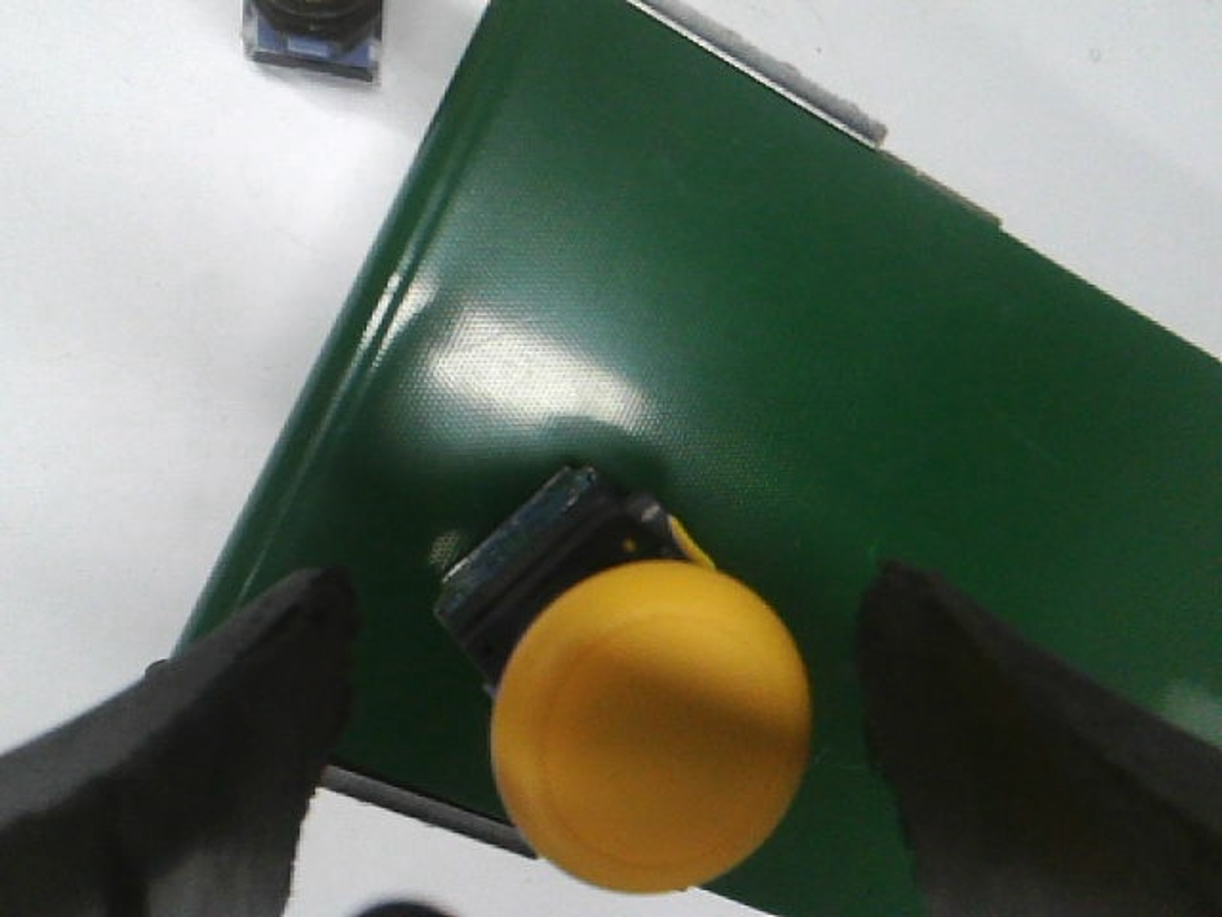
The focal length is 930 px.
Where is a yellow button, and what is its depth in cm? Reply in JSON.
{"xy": [652, 715], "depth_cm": 11.6}
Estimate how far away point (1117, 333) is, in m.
0.20
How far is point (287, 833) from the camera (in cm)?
10.1
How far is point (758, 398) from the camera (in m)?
0.19
